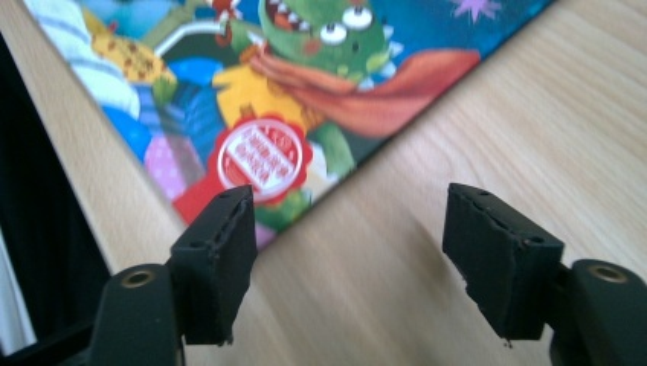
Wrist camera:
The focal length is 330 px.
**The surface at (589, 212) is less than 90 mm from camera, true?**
no

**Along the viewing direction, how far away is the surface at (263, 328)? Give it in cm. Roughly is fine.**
About 11 cm.

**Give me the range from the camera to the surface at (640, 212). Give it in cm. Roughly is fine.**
About 11 cm.

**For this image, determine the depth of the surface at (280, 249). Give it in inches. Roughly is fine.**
Its depth is about 5 in.

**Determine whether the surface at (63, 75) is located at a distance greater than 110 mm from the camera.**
yes

